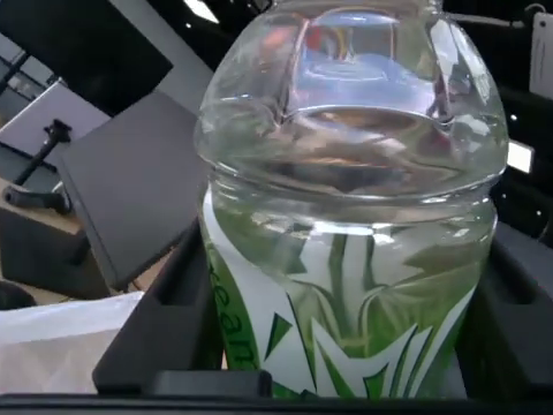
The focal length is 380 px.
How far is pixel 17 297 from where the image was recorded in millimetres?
502

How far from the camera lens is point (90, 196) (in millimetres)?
691

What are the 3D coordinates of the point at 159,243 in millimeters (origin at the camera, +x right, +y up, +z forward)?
(-167, -53, 556)

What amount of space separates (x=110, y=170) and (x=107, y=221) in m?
0.147

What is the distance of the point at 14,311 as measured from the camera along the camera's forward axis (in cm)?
41.6

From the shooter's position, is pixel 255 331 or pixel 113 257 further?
pixel 113 257

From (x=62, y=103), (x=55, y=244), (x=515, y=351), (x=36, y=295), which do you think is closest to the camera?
(x=515, y=351)

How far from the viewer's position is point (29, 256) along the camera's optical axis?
627 mm

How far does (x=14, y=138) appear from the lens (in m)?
1.103

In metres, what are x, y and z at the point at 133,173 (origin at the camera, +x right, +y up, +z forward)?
(-0.251, 0.060, 0.686)

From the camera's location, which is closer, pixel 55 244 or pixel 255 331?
pixel 255 331

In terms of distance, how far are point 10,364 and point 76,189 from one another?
0.378 m

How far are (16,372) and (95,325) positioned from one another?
0.082 meters

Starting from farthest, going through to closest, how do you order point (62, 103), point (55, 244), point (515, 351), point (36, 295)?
point (62, 103) > point (55, 244) > point (36, 295) > point (515, 351)

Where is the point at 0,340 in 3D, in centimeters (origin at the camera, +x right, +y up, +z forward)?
(-28.3, -13.8, 41.0)

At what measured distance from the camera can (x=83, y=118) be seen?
116.6cm

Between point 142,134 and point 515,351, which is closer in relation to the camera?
point 515,351

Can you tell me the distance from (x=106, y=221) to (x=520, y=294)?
0.633 meters

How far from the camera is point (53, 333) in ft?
1.447

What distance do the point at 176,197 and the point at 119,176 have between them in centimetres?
16.0

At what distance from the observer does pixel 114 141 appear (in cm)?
80.2

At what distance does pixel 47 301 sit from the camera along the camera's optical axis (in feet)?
1.845
